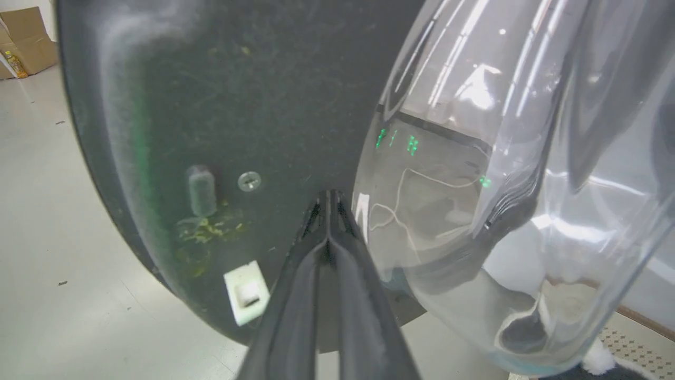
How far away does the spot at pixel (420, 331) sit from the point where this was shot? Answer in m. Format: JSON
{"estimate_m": 0.545}
